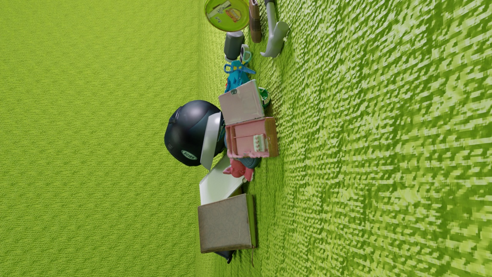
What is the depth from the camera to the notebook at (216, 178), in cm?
113.5
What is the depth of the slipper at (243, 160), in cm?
99.7
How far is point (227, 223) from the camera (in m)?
0.979
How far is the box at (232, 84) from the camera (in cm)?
114.2
